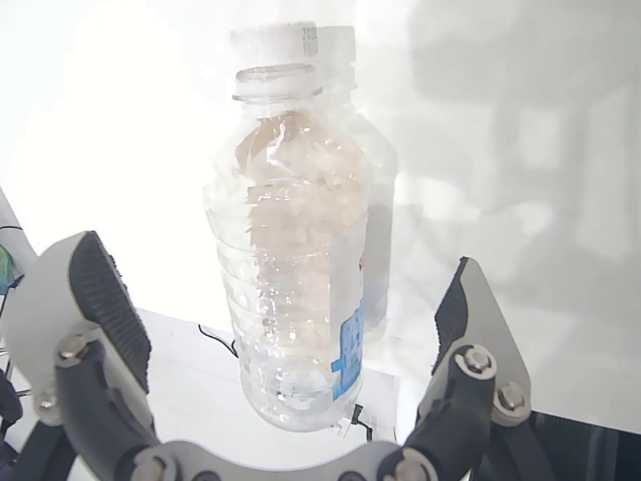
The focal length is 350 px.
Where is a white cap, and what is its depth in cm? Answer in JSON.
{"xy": [275, 44], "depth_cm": 13.9}
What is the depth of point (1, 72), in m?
0.210
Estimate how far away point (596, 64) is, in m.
0.107
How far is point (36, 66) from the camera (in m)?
0.197
